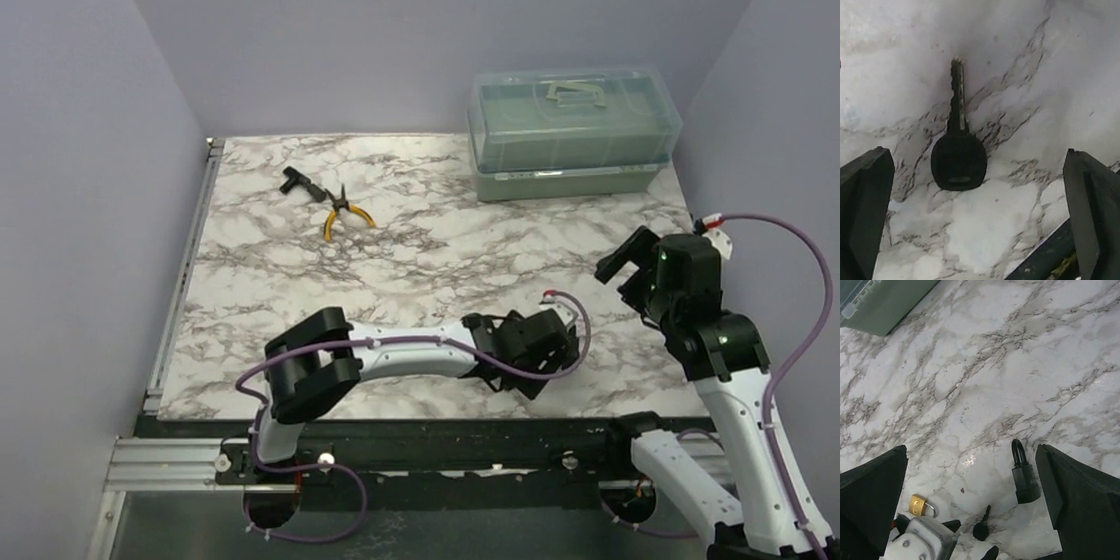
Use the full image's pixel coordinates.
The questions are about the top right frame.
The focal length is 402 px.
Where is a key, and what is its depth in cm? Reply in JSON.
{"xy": [958, 158], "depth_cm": 18.9}
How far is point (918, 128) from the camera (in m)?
0.190
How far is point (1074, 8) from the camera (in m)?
0.182
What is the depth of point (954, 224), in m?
0.205
